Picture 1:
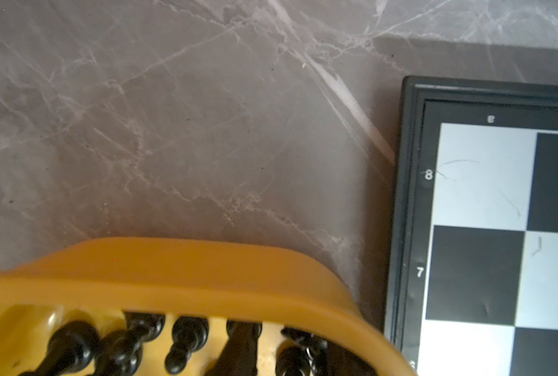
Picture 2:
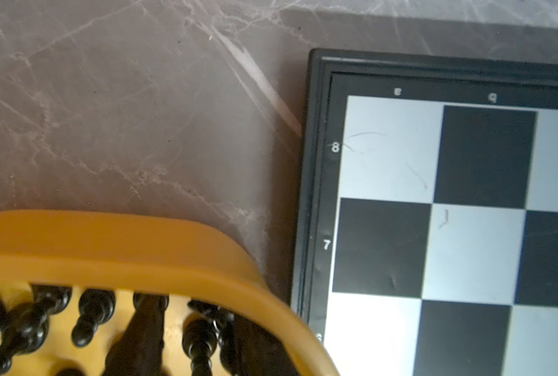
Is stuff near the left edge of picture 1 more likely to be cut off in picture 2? yes
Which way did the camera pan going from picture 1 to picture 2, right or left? right
